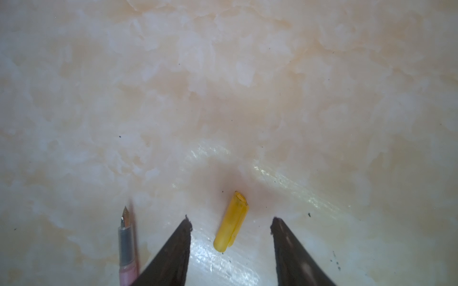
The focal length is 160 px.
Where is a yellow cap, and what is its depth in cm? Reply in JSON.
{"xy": [229, 230], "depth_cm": 12.8}
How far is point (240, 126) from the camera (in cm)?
13.4
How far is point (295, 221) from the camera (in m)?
0.129
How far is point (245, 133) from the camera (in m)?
0.134
